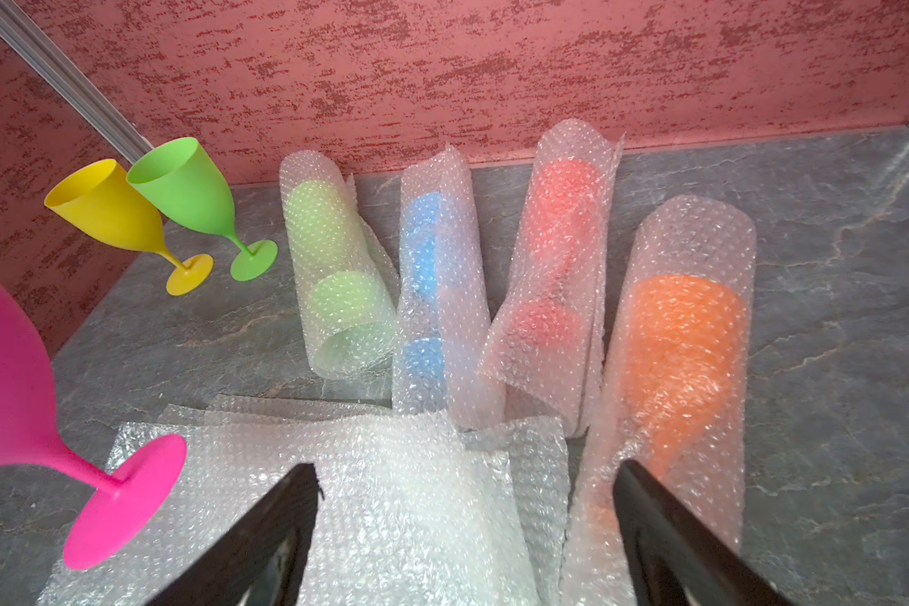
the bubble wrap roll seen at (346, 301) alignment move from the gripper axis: Left 11.3 centimeters, down 7.7 centimeters.
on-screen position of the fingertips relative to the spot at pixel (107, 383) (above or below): Below.
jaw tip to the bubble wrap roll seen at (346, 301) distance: 27.3 centimeters.
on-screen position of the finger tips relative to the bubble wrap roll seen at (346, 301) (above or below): Below.
